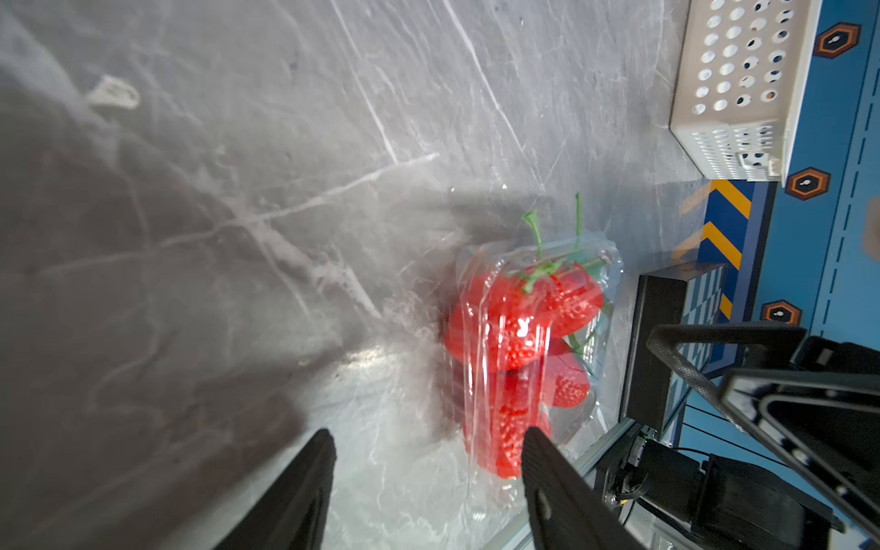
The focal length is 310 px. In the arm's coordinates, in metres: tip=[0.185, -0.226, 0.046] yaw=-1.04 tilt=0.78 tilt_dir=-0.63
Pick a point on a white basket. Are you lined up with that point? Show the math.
White basket: pixel (744, 69)
Where the gripper would land, going straight down: (376, 399)
Offset right in the picture ≈ 0.344 m
Offset up in the picture ≈ 0.179 m
Picture right, in the arm's axes = (cos(yaw), sin(yaw)) = (cos(-1.04), sin(-1.04)) = (0.506, -0.862)
Picture up, in the arm's axes = (-sin(yaw), cos(yaw)) = (0.862, 0.506)
Move = offset right × picture right + offset up × picture up = 0.344 × (0.506, -0.862) + 0.179 × (0.862, 0.506) = (0.328, -0.206) m
New position = tip + move = (0.185, -0.226) + (0.328, -0.206) = (0.513, -0.432) m
Distance to move = √(0.328² + (-0.206)²) = 0.387 m
Lined up (within 0.02 m)? 0.387 ≥ 0.02, so no
